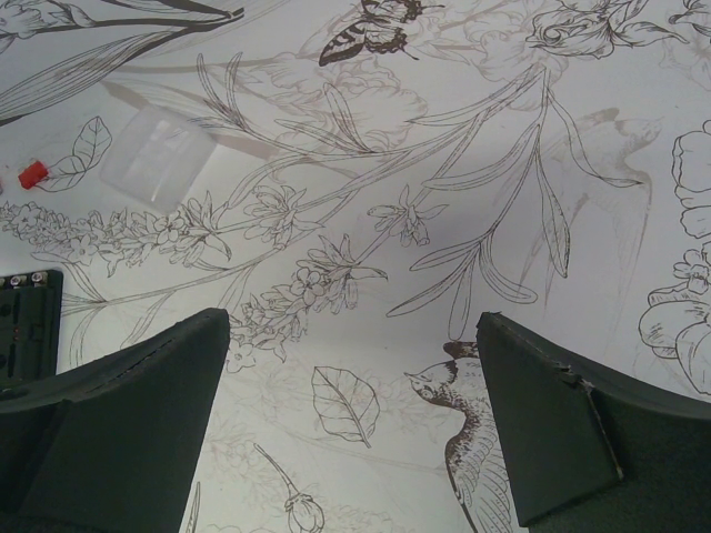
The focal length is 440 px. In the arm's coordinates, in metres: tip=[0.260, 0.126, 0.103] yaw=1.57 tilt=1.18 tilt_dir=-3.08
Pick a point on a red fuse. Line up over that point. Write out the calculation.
Red fuse: at (36, 172)
Spot straight below the gripper: (375, 353)
Gap right in the image ≈ -0.237 m
Gap up in the image ≈ 0.127 m
Image right, in the arm's axes = (cos(yaw), sin(yaw)) = (cos(1.57), sin(1.57)) = (0.001, 1.000)
Image up, in the arm's axes = (-sin(yaw), cos(yaw)) = (-1.000, 0.001)
Move = gap right × image right + gap up × image up = -0.237 × (0.001, 1.000) + 0.127 × (-1.000, 0.001) = (-0.127, -0.237) m
New position = tip + move = (0.260, 0.126) + (-0.127, -0.237) = (0.133, -0.111) m
Distance to move = √((-0.127)² + (-0.237)²) = 0.269 m
Lined up to begin with (within 0.02 m)? 0.269 ≥ 0.02, so no
